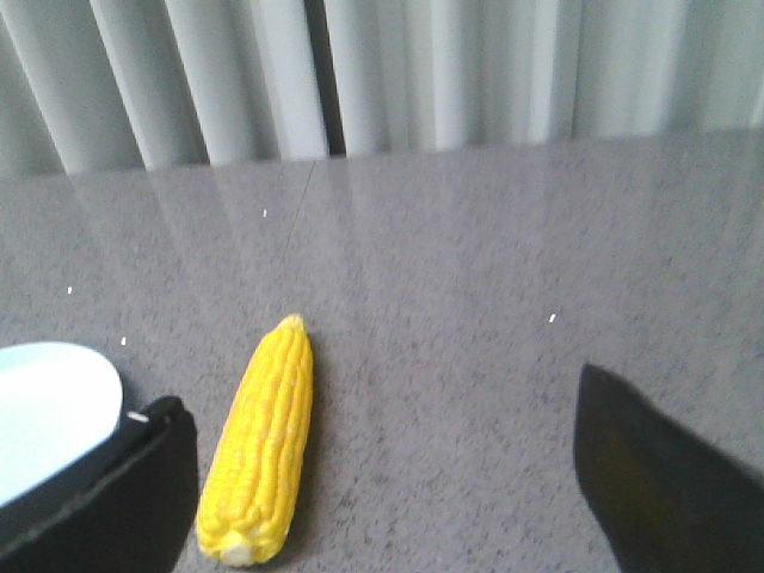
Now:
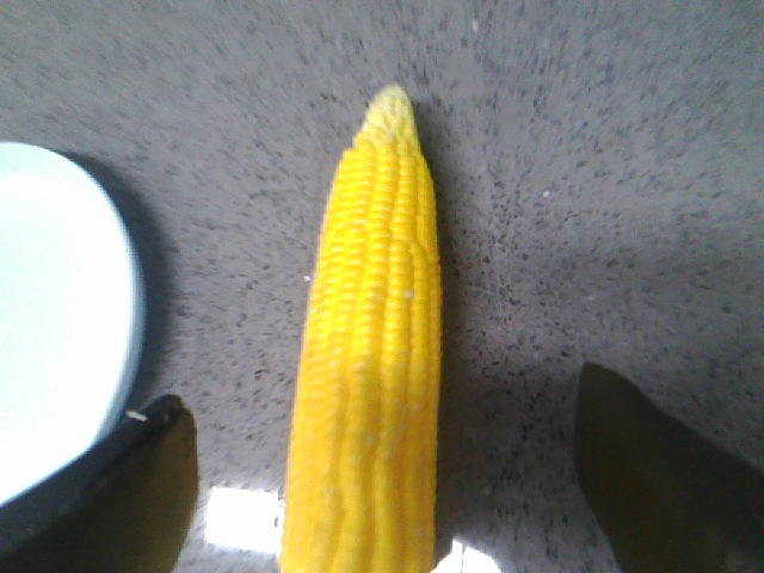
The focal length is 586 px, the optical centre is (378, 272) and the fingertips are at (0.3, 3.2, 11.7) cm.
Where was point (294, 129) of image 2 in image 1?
[234, 345]
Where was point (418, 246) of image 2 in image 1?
[300, 368]
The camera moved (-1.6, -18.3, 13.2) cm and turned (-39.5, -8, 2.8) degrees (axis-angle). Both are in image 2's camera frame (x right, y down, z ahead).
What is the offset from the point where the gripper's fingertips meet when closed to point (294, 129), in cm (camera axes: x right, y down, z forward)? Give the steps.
Same point in image 1: (234, 345)
Lens distortion: small
With the camera's turn undone = (234, 345) rotated by (39.5, 8, -2.8) degrees = (298, -90)
Shift in y = -90 - 129 = -219 px
Pixels from centre = -90 - 272 = -362 px
Depth = (focal length × move down - pixels from centre × move ahead) / shift = (586 × (-18.3) - (-362) × 13.2) / (-219) = (-10723.8 - (-4778.4)) / (-219) = -5945.4 / (-219) = 27.1 cm
Right of the camera = (x - centre x) × depth / focal length = (294 - 378) × 27.1 / 586 = -3.9 cm
Down from the camera = (y - centre y) × depth / focal length = (129 - 272) × 27.1 / 586 = -6.6 cm
From the fingertips = (right, down, depth) - fingertips = (-3.9, -6.6, 27.1) - (0.3, 3.2, 11.7) = (-4.2, -9.8, 15.4) cm
If I closed now, would that point be between the fingertips? no
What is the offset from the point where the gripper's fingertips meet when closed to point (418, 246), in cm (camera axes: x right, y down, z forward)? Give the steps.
Same point in image 1: (300, 368)
Lens distortion: small
With the camera's turn undone = (300, 368) rotated by (39.5, 8, -2.8) degrees = (375, -66)
Shift in y = -66 - 246 = -312 px
Pixels from centre = -66 - 272 = -338 px
Depth = (focal length × move down - pixels from centre × move ahead) / shift = (586 × (-18.3) - (-338) × 13.2) / (-312) = (-10723.8 - (-4461.6)) / (-312) = -6262.2 / (-312) = 20.1 cm
Right of the camera = (x - centre x) × depth / focal length = (418 - 378) × 20.1 / 586 = 1.4 cm
Down from the camera = (y - centre y) × depth / focal length = (246 - 272) × 20.1 / 586 = -0.9 cm
From the fingertips = (right, down, depth) - fingertips = (1.4, -0.9, 20.1) - (0.3, 3.2, 11.7) = (1.1, -4.1, 8.4) cm
If I closed now, would that point be between the fingertips? no
